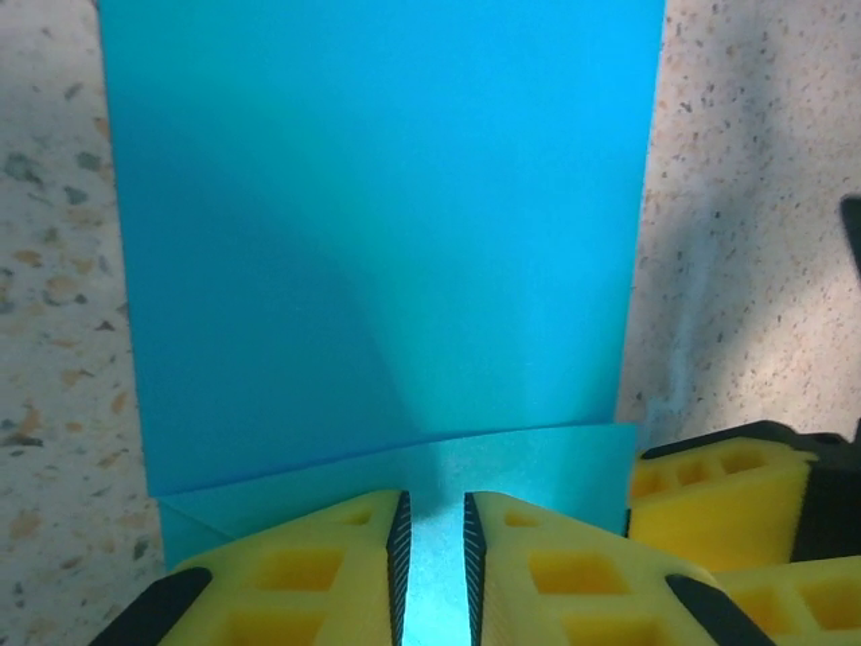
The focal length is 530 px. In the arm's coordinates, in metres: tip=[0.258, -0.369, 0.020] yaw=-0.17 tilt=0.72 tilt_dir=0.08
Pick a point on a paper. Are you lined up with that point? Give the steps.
Paper: pixel (572, 470)
Where the gripper would land if it went straight down: (413, 495)
Offset right in the image ≈ 0.041 m
Offset up in the image ≈ -0.009 m (as if seen from straight overhead; perspective puts the point's pixel above the landing spot)
Image right, in the arm's axes = (cos(yaw), sin(yaw)) = (cos(-0.17), sin(-0.17)) = (0.986, -0.169)
Image up, in the arm's axes = (-sin(yaw), cos(yaw)) = (0.169, 0.986)
Move = offset right * image right + offset up * image up = 0.041 * (0.986, -0.169) + (-0.009) * (0.169, 0.986) = (0.039, -0.016) m
New position = tip + move = (0.258, -0.369) + (0.039, -0.016) = (0.297, -0.385) m
Length of the move = sqrt(0.039^2 + (-0.016)^2) = 0.042 m
Lined up (within 0.02 m)? 0.042 >= 0.02, so no
